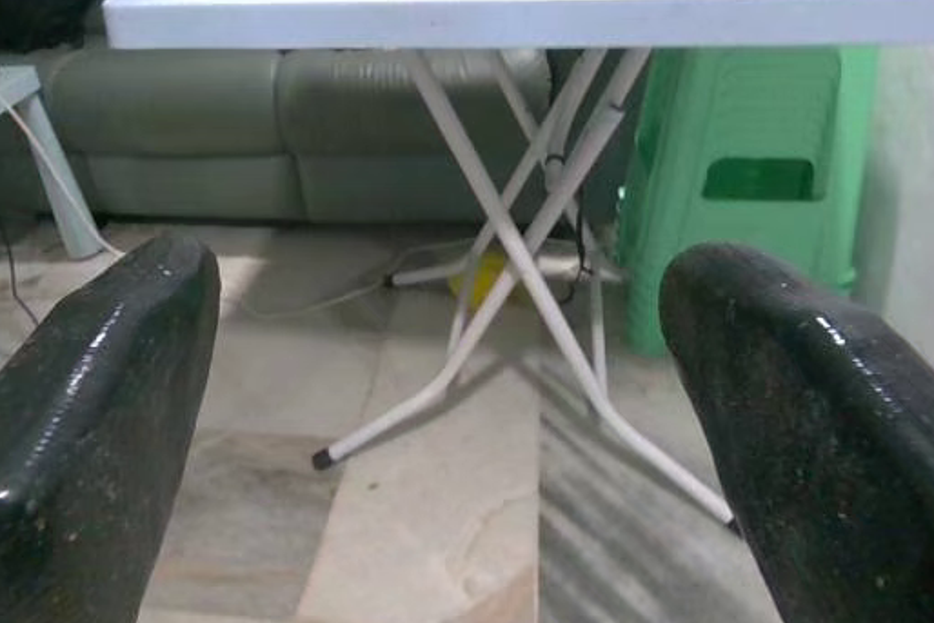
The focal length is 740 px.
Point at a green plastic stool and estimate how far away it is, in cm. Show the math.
Position in the image: (753, 137)
Edge pixels: (625, 187), (856, 211)
Span in pixels = √((856 - 625)² + (211 - 187)²) = 232 px
Physical span ≈ 36.2 cm
Depth = focal length · physical span / span in pixels = 740 · 36.2 / 232 = 115.5 cm
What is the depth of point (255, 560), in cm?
97.0
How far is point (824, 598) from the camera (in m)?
0.070
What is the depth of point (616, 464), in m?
1.061
